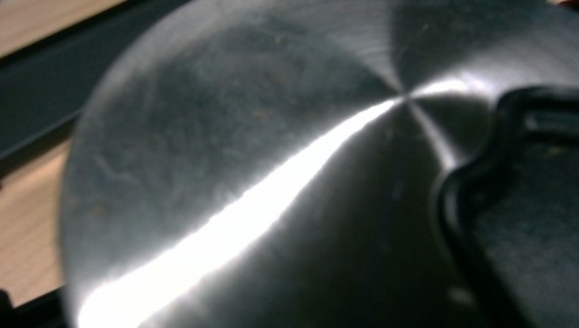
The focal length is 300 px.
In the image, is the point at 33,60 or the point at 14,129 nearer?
the point at 14,129

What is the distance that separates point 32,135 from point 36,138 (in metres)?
0.01

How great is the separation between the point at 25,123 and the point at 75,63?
8.6cm

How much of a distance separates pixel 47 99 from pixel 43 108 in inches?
0.51

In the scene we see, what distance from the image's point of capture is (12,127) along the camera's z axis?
267 mm

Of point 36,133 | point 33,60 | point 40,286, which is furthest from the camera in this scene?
point 33,60

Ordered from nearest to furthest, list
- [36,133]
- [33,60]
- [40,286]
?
[40,286]
[36,133]
[33,60]

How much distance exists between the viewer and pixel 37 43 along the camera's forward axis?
1.110 ft

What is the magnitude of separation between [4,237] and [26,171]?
0.192ft

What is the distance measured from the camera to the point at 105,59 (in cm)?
31.9

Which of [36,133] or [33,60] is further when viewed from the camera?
[33,60]

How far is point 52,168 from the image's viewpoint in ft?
0.83

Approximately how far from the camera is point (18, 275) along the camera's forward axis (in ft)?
0.68

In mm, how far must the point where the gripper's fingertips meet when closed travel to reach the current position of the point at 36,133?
280

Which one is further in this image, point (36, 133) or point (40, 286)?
point (36, 133)

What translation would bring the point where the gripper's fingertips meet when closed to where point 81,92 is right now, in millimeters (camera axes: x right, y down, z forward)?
(-216, -79, 177)

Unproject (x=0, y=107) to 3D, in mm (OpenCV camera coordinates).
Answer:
(-277, -55, 283)

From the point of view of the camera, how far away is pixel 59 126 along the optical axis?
260mm

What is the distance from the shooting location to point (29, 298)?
198 mm

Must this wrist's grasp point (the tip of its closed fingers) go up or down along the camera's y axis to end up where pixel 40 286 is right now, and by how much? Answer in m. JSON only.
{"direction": "down", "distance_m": 0.076}

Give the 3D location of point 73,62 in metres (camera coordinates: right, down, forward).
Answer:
(-0.235, -0.111, 0.318)

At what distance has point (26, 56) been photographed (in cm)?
32.5

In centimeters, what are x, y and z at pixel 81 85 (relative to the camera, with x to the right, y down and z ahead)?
(-21.0, -8.0, 29.7)

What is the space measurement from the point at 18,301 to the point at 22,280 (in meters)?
0.01

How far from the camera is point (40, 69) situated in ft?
1.03

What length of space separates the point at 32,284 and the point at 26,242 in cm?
3.5
